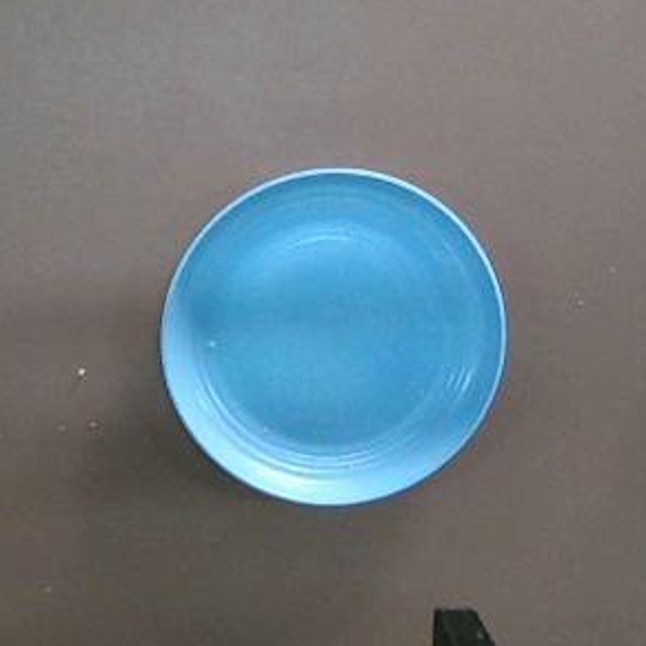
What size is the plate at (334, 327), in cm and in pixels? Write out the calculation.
Physical span ≈ 19.8 cm
Edge pixels: (163, 336), (505, 336)
Span in pixels = 505 − 163 = 342 px
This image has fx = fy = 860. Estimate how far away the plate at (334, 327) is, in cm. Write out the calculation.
Distance = focal length × physical span ÷ span in pixels = 860 × 19.8 ÷ 342 = 49.8 cm
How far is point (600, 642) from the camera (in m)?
0.559
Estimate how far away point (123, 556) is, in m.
0.540
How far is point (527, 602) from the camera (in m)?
0.553
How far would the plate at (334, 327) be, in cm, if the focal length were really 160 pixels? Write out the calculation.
Distance = focal length × physical span ÷ span in pixels = 160 × 19.8 ÷ 342 = 9.3 cm
